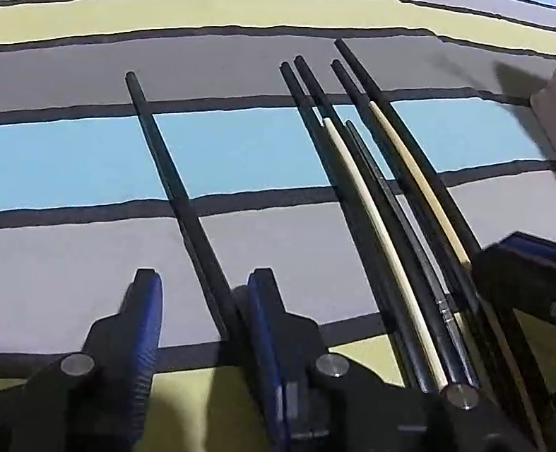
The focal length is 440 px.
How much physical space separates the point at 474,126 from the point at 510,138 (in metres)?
0.024

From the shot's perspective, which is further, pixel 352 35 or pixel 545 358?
pixel 352 35

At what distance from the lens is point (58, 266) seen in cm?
12.2

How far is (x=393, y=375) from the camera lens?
127 mm

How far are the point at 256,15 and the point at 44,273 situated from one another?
0.176 meters

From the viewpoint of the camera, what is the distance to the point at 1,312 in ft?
0.360

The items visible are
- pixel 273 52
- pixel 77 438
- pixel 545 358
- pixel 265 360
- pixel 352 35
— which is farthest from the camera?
pixel 352 35

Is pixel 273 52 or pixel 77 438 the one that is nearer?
pixel 77 438

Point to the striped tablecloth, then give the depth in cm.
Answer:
(1,171), 13.5 cm

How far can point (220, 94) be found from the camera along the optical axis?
178 millimetres

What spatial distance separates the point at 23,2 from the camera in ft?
0.637

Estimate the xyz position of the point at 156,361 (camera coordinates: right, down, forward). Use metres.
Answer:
(-0.033, 0.039, 0.115)

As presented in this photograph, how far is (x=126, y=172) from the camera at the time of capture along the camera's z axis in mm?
147

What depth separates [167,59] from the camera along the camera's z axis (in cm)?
18.5

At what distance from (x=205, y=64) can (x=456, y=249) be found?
0.444 feet

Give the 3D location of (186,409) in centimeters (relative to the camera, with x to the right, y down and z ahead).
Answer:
(-2.3, 5.1, 11.0)

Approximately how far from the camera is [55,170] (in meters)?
0.140

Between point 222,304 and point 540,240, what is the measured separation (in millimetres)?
113
